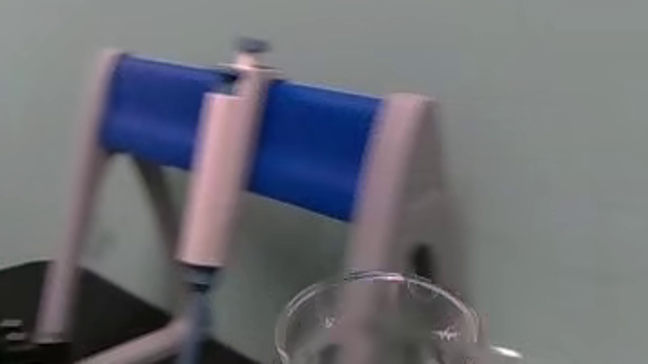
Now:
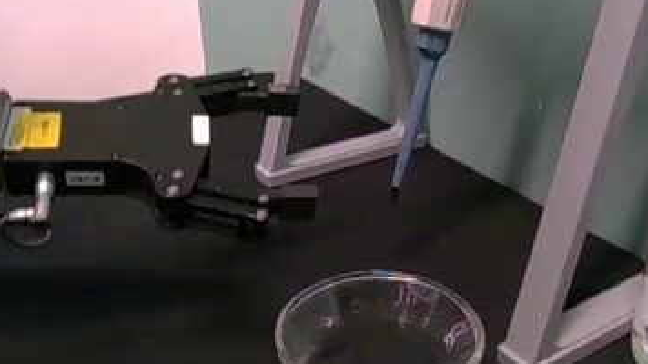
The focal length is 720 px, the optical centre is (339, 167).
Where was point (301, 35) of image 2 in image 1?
[73, 251]
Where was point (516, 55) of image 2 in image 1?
[287, 257]
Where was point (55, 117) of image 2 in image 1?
out of view
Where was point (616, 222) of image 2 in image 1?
out of view
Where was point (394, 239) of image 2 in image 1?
out of view
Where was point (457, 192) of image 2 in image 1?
out of view
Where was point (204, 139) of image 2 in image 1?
out of view
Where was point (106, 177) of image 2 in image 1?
out of view
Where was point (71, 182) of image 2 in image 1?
out of view
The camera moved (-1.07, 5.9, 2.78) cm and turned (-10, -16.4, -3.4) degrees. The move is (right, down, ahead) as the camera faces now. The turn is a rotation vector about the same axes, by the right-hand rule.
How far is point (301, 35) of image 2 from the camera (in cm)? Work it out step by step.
In image 1: (73, 251)
Lens distortion: small
Without the rotation = (73, 251) rotated by (10, 16.4, 3.4) degrees = (291, 114)
Parallax in y = 114 - 35 = 79 px
Pixels from centre = 114 - 167 = -53 px
Depth = (focal length · move down - pixels from centre · move ahead) / parallax = (720 · 5.9 - (-53) · 2.78) / 79 = (4248 - (-147.34)) / 79 = 4395.34 / 79 = 55.6 cm
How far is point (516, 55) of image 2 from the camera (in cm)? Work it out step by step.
In image 1: (287, 257)
Lens distortion: small
Without the rotation = (287, 257) rotated by (10, 16.4, 3.4) degrees = (494, 134)
Parallax in y = 134 - 55 = 79 px
Pixels from centre = 134 - 167 = -33 px
Depth = (focal length · move down - pixels from centre · move ahead) / parallax = (720 · 5.9 - (-33) · 2.78) / 79 = (4248 - (-91.74)) / 79 = 4339.74 / 79 = 54.9 cm
